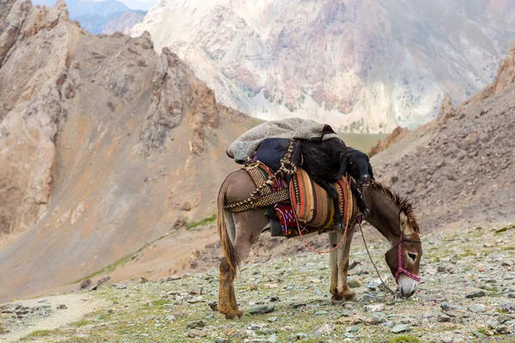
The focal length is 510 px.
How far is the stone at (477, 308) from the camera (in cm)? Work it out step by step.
Edge pixels: (468, 308), (485, 308)
Real size ≈ 20.9 cm
Size in the image = 485 − 468 = 17 px
Distance = focal length × real size / size in the image = 510 × 20.9 / 17 = 627.0 cm
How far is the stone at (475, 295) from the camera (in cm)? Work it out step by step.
Edge pixels: (465, 296), (485, 292)
Real size ≈ 29.3 cm
Size in the image = √((485 − 465)² + (296 − 292)²) = 20 px
Distance = focal length × real size / size in the image = 510 × 29.3 / 20 = 747.1 cm
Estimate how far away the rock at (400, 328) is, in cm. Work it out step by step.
Edge pixels: (390, 330), (410, 326)
Real size ≈ 23.7 cm
Size in the image = √((410 − 390)² + (330 − 326)²) = 20 px
Distance = focal length × real size / size in the image = 510 × 23.7 / 20 = 604.4 cm
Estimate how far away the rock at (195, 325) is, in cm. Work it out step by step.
Edge pixels: (186, 325), (205, 323)
Real size ≈ 25.8 cm
Size in the image = √((205 − 186)² + (325 − 323)²) = 19 px
Distance = focal length × real size / size in the image = 510 × 25.8 / 19 = 692.5 cm
